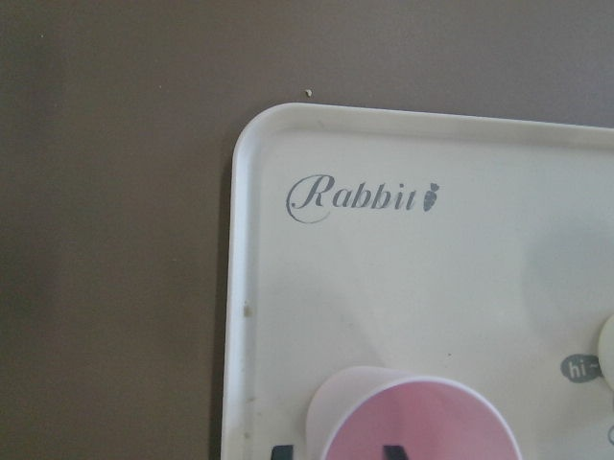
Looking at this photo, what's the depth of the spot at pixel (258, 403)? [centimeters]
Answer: Estimated at 22.6 cm.
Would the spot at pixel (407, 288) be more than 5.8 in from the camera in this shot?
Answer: Yes
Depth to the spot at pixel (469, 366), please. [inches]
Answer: Its depth is about 9.7 in.
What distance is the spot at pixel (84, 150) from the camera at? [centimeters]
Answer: Maybe 23.0 cm.
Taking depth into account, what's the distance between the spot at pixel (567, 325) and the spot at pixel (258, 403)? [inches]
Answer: Roughly 7.2 in in a straight line.
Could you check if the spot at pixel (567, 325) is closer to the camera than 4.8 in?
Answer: No
